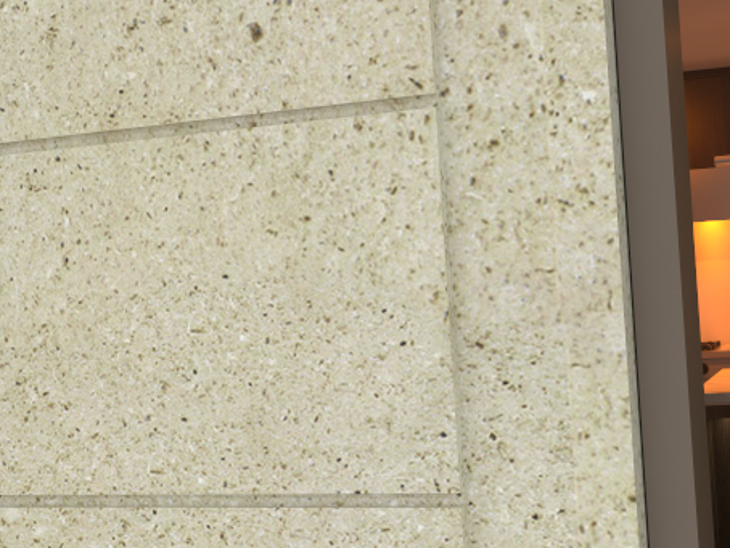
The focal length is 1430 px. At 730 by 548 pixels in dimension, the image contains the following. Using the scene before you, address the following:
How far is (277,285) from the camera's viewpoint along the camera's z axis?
1.99 metres

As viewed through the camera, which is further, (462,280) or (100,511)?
(100,511)

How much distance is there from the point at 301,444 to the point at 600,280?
0.47m

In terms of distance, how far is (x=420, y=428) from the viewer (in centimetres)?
192

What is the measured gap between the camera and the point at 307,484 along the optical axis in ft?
6.50

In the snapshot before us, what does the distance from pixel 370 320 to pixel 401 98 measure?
0.30m

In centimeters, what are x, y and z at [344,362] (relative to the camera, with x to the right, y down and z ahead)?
(-3, 12, 196)

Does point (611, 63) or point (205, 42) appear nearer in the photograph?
point (611, 63)

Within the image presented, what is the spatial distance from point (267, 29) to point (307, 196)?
0.24 metres

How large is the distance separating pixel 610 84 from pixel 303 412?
2.00ft

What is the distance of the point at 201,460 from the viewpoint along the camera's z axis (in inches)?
80.4

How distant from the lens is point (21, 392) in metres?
2.16

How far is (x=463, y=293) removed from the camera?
192 cm

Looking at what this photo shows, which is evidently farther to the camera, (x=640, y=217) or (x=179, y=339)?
(x=179, y=339)

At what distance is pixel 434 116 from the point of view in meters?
1.90

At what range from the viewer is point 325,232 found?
196 cm

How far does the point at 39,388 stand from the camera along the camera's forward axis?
2.15 metres

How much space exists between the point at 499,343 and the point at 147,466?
1.83 ft

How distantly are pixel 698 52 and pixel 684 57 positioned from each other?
156 millimetres

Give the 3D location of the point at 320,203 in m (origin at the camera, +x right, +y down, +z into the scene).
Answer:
(-0.06, -0.10, 1.97)

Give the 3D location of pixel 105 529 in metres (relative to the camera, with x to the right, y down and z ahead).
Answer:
(-0.38, 0.38, 2.10)
